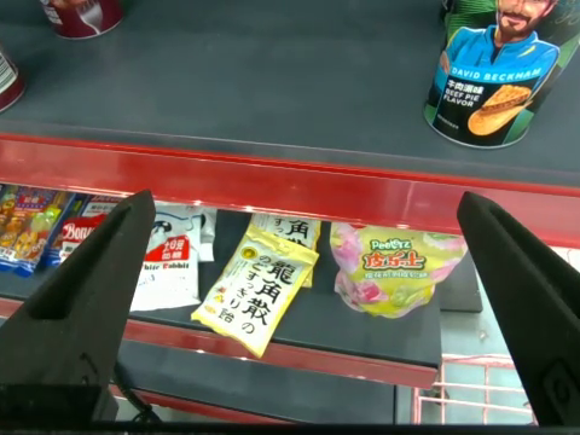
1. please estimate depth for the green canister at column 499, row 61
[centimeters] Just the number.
20.8
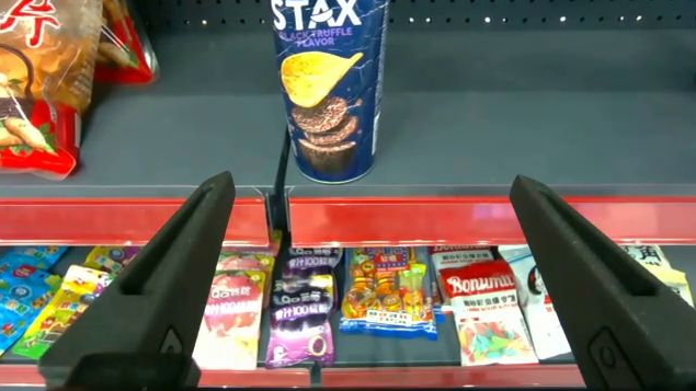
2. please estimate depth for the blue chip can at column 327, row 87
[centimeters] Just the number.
22.3
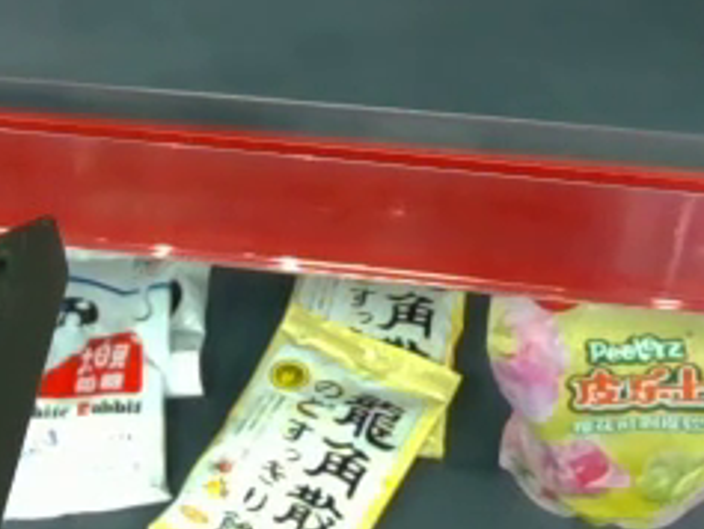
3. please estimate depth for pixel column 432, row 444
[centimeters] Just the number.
68.1
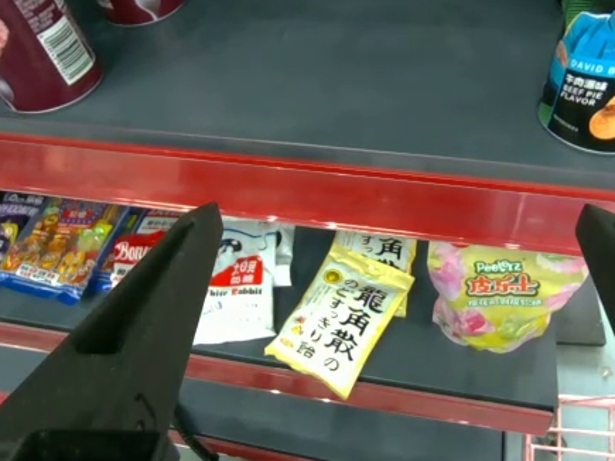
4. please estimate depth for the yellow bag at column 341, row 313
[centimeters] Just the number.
65.7
